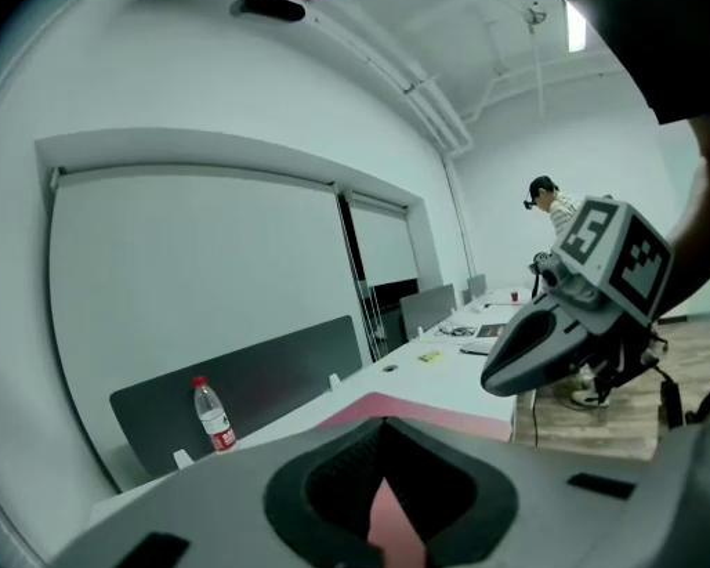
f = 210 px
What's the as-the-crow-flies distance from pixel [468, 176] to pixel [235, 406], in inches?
130.0

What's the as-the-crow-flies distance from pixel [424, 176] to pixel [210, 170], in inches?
72.2

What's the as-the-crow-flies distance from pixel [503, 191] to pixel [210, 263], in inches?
119.2

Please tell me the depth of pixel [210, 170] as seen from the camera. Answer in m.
0.740

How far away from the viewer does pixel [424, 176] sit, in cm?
192.5

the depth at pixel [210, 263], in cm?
69.4

